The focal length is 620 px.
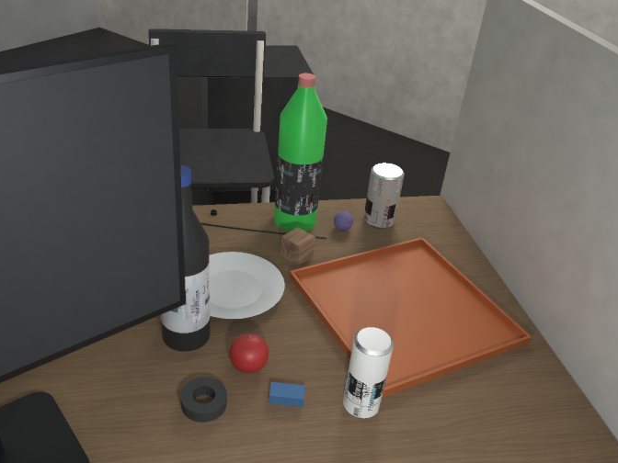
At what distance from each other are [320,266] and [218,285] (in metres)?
0.192

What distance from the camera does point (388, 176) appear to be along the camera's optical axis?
1.216 metres

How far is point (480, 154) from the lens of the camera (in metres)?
1.236

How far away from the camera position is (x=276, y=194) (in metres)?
1.232

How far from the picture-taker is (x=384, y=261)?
1186 mm

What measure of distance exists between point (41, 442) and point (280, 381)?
1.105 feet

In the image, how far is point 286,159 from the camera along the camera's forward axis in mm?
1163

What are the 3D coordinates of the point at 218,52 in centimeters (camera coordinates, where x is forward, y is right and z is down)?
(225.2, -33.2, -65.7)

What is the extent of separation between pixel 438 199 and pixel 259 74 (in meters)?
1.153

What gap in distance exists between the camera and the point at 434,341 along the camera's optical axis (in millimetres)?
1018

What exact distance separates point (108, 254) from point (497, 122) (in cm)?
77.7

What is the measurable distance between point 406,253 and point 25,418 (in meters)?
0.729

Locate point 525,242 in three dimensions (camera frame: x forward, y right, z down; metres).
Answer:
(1.096, 0.379, 0.018)

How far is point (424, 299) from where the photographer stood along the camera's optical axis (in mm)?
1102

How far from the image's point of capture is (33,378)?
0.883 metres

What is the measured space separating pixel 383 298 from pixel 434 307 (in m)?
0.090

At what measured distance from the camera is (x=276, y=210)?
4.095ft

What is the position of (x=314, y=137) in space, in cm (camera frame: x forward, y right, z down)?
(113.3, 0.9, -17.3)
